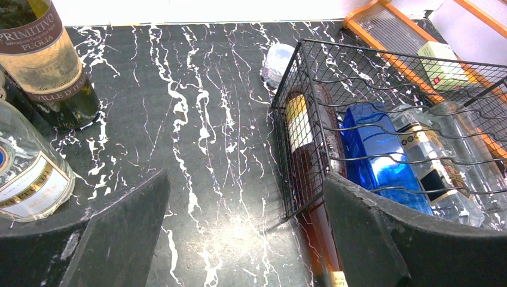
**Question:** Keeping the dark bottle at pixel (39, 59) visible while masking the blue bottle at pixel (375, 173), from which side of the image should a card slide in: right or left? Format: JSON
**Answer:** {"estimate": "right"}

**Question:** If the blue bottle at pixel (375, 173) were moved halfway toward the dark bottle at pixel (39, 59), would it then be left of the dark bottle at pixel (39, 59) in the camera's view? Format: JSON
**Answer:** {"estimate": "no"}

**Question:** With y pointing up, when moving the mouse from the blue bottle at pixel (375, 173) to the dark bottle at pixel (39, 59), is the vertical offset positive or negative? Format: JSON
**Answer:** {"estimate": "positive"}

